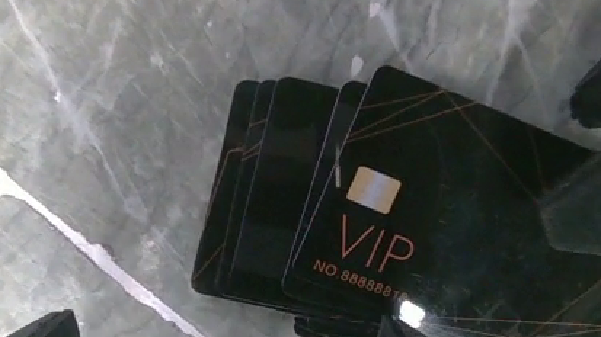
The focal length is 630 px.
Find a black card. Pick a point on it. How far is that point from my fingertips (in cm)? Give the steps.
Where the fingertips would meet: pixel (225, 328), depth: about 14.9 cm
Black card: pixel (204, 281), depth: about 15.9 cm
Forward = object depth - fingertip depth = 15.9 - 14.9 = 1.0 cm
Right of the fingertips: about -0.6 cm
Down from the fingertips: about -1.1 cm
Total distance = sqrt(forward^2 + right^2 + down^2) = sqrt(1.0^2 + (-0.6)^2 + (-1.1)^2) = 1.6 cm
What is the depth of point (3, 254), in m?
0.164
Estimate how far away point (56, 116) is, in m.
0.155
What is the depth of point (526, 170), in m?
0.150
